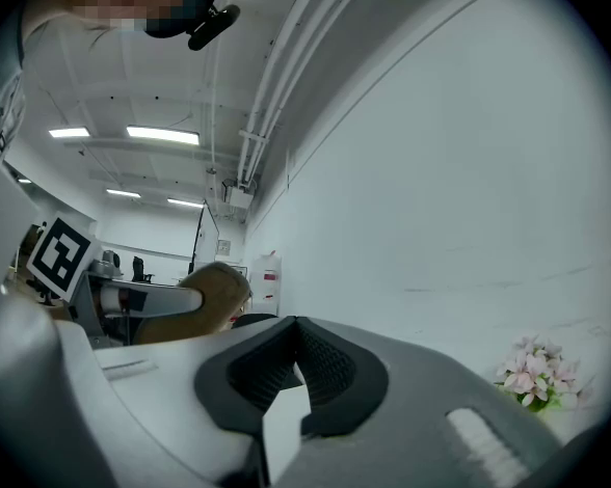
Measured from the camera, the spot at (194, 309) is 0.136 m away.
Measured from the camera, the spot at (394, 164) is 0.557 m away.
Measured from the camera, the spot at (357, 177) is 0.744 m away.
